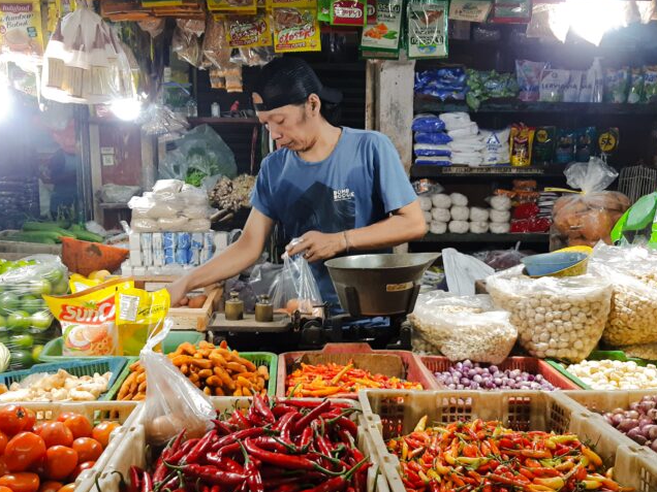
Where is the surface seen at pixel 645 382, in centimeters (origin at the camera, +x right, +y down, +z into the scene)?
(131, 57, 236)

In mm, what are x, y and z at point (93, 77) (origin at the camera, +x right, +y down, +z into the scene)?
(-1513, -1085, 3763)

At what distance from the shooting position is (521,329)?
2.57 meters

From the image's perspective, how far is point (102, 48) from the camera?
3.63m

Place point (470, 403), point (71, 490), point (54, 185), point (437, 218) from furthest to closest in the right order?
point (54, 185) → point (437, 218) → point (470, 403) → point (71, 490)

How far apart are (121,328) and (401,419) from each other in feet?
4.82

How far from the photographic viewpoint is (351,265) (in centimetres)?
237

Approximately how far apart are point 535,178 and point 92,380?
14.8 feet

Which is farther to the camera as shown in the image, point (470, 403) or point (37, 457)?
point (470, 403)

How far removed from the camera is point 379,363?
8.27 ft

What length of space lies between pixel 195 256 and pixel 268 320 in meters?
2.05

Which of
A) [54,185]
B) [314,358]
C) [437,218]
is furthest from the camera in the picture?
[54,185]

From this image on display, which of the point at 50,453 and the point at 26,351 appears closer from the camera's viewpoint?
the point at 50,453

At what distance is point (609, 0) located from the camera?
3.84 metres

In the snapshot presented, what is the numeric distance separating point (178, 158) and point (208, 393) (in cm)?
421

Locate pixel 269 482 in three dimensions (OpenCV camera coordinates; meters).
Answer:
(-0.14, 0.58, 1.41)

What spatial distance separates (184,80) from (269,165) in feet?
9.78

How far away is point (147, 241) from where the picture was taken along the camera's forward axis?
14.5 ft

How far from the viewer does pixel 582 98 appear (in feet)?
16.7

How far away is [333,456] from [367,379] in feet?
2.73

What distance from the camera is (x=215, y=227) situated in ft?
17.4

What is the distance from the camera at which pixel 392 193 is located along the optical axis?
317 cm

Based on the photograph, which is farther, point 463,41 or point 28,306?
point 463,41
